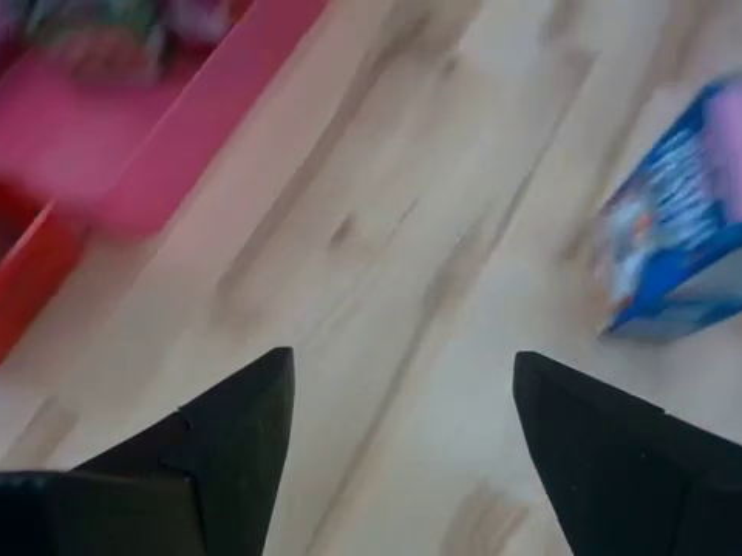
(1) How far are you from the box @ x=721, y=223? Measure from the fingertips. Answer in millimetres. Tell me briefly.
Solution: 142 mm from the fingertips.
